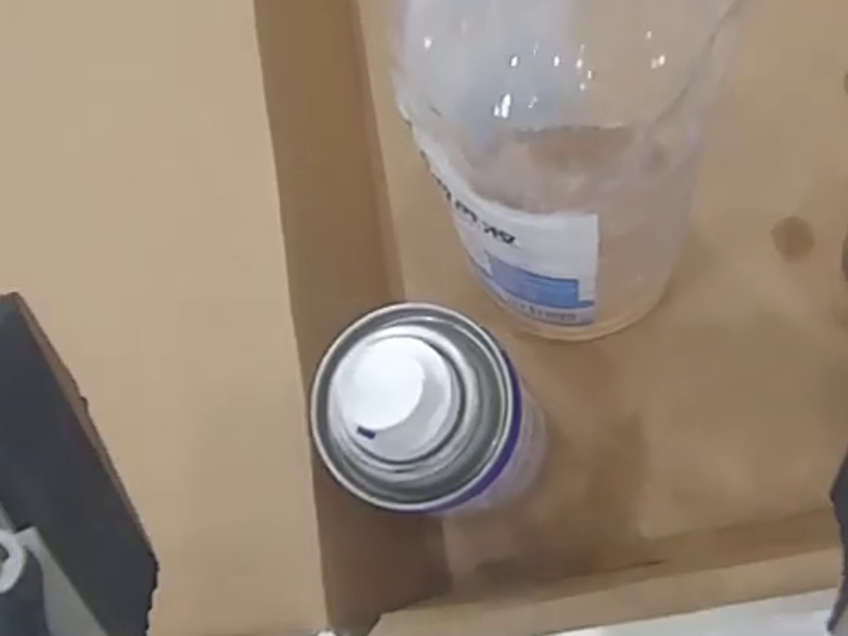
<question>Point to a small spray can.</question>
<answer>415,417</answer>
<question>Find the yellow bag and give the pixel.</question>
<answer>Not in frame.</answer>
